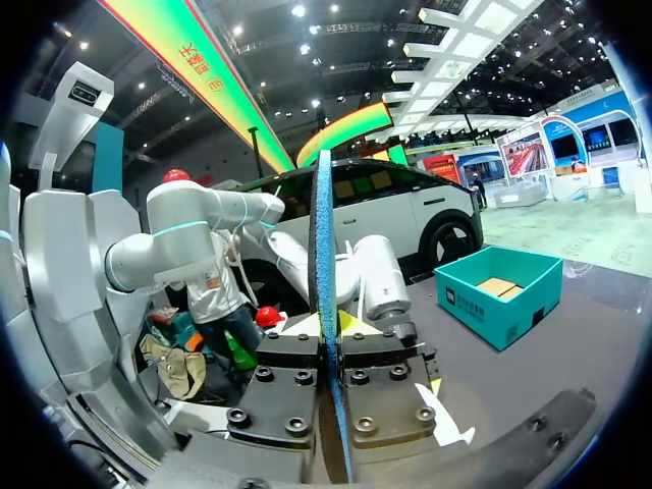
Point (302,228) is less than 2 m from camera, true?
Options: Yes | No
No
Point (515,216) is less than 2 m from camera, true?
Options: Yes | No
No
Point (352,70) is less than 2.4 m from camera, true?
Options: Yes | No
No
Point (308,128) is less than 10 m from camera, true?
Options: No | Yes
Yes
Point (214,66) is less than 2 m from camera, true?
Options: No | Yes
No
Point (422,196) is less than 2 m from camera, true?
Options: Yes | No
No
